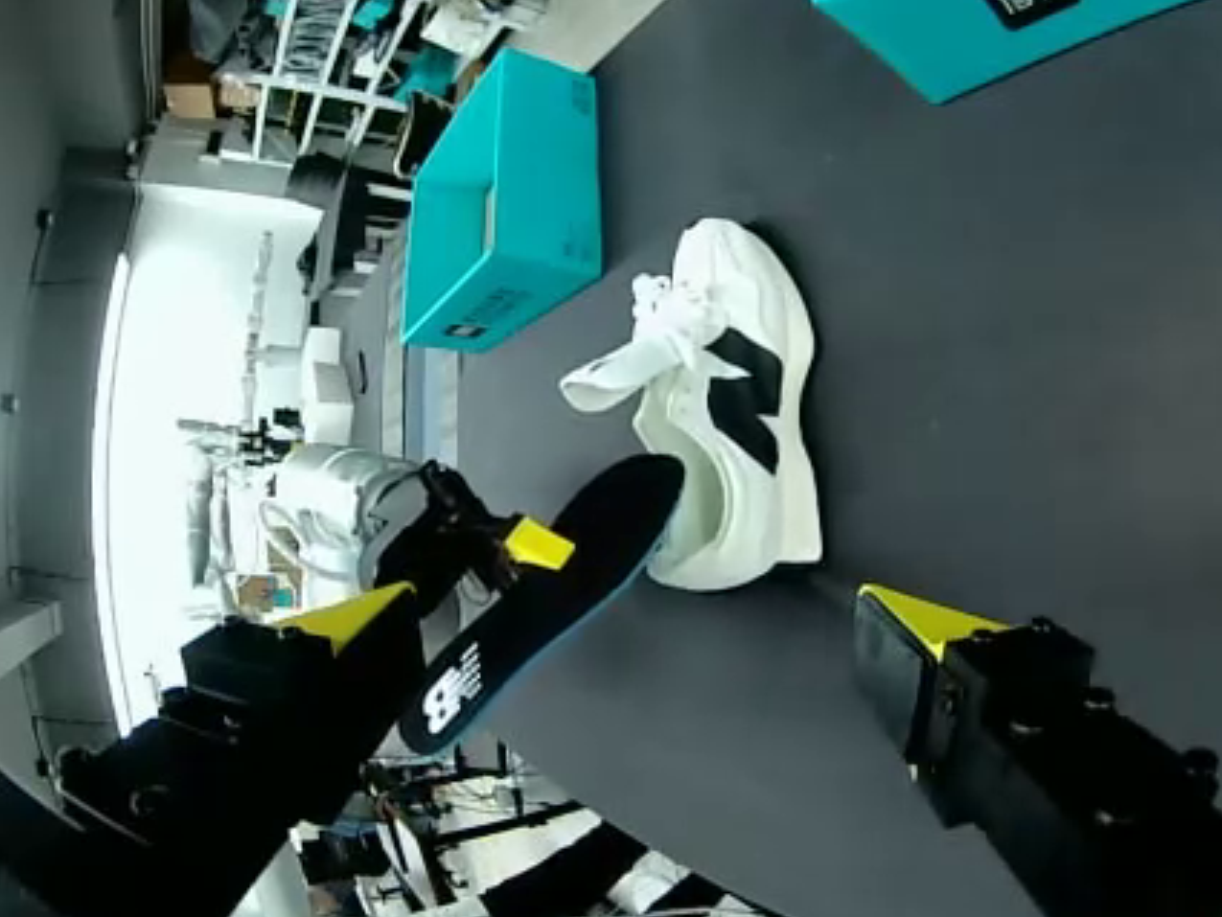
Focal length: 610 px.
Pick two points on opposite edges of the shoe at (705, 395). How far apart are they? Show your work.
Real size ≈ 23.8 cm
Endpoints: (649, 277), (785, 562)
Size in pixels = √((785 - 649)² + (562 - 277)²) = 316 px
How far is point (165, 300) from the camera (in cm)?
354.7
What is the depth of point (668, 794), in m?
0.516
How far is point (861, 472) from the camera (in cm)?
39.7
